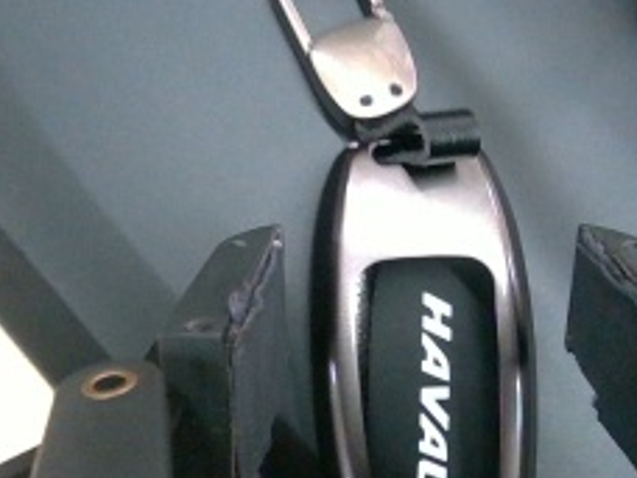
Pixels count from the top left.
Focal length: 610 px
Between pixel column 347, row 423 and the metal clip located at column 345, row 34, the one more in the foreground is pixel column 347, row 423.
Seen from the camera, pixel column 219, row 300 lies at a depth of 8 centimeters.
The distance between the camera and the key fob located at column 423, row 375 comes out to 11 centimeters.
Seen from the camera, pixel column 445, row 367 lies at a depth of 11 centimeters.
